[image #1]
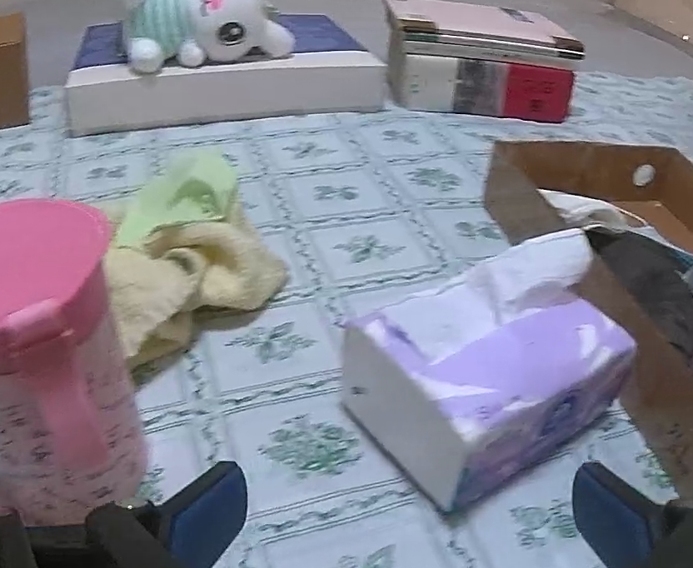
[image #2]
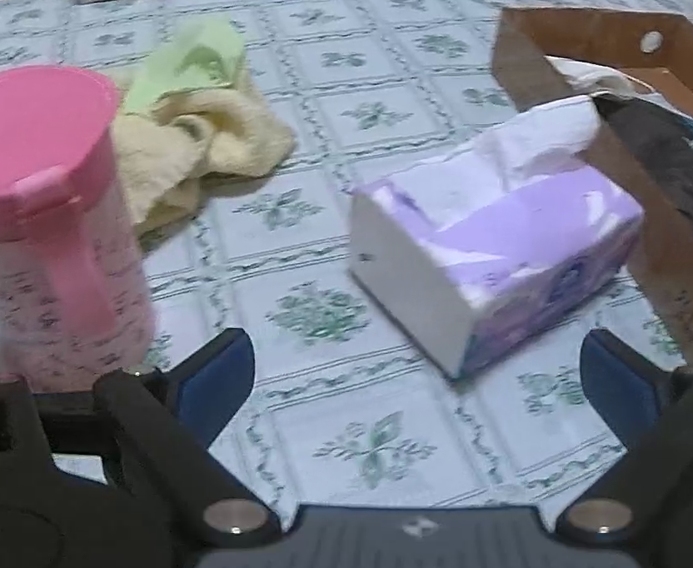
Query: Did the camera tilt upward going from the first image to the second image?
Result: No
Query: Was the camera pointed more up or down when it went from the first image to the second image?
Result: Down
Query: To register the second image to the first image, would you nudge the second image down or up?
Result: Down
